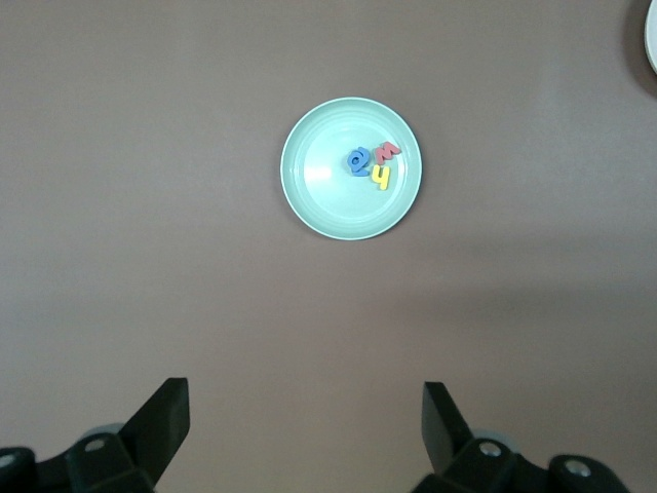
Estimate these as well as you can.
For the next grasp on the green plate at pixel (345, 205), shift left or shift right? Answer: I'm going with right.
how far ahead along the gripper direction is the green plate at pixel (345, 205) Answer: About 432 mm.
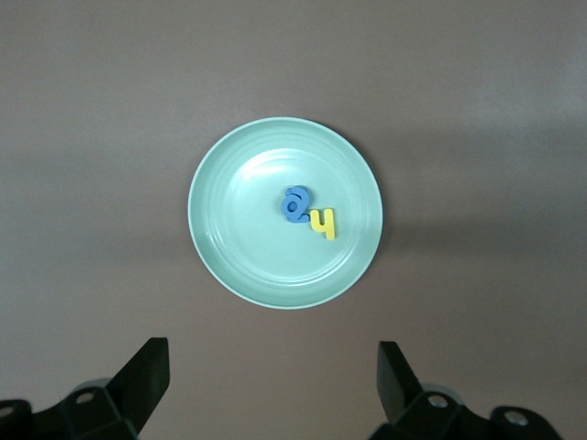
how far ahead along the gripper direction is the green plate at pixel (278, 263) Answer: About 228 mm.
